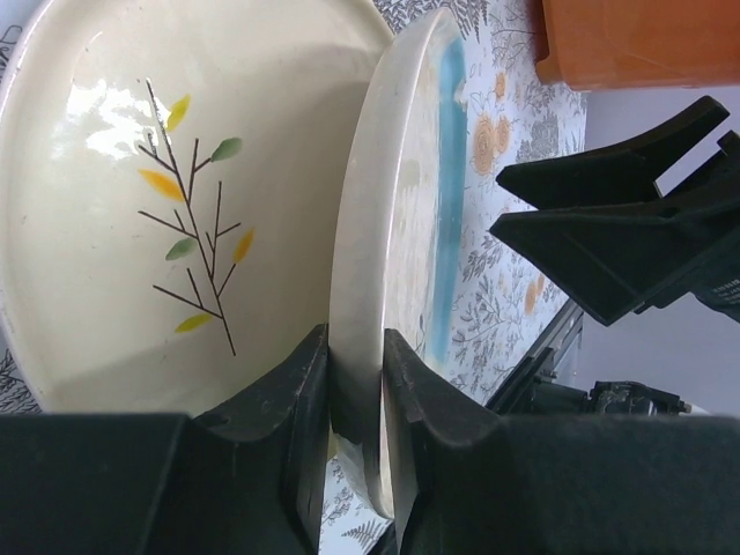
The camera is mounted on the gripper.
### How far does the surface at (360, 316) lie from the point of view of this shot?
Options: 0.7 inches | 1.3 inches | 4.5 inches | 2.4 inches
4.5 inches

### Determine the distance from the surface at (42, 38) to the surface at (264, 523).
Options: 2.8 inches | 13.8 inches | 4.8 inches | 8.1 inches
4.8 inches

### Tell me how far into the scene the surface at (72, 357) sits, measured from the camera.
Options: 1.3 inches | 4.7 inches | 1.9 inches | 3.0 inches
4.7 inches

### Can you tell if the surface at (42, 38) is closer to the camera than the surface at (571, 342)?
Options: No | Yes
Yes

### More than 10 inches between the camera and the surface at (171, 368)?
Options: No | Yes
No

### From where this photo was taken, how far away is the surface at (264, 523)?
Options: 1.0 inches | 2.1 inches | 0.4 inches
2.1 inches

